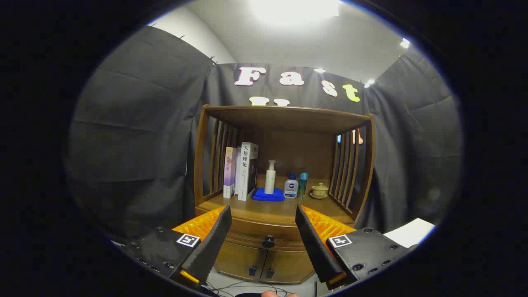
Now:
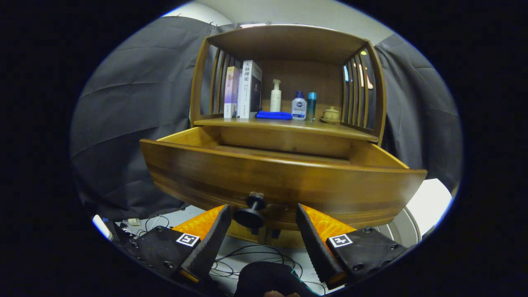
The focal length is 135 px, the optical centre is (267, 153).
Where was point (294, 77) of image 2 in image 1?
[288, 150]
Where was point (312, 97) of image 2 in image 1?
[304, 178]
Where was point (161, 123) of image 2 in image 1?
[158, 176]
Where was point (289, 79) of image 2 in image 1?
[284, 152]
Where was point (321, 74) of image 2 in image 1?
[311, 148]
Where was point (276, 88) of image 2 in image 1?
[271, 168]
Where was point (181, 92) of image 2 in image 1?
[180, 146]
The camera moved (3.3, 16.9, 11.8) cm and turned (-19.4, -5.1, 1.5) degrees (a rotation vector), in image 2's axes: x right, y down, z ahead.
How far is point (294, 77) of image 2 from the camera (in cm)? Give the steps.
Match in image 1: (288, 150)
Lens distortion: too large to triangulate
Estimated depth ≈ 53.2 cm
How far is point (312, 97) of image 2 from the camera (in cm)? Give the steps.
Match in image 1: (304, 178)
Lens distortion: too large to triangulate
Estimated depth ≈ 46.0 cm
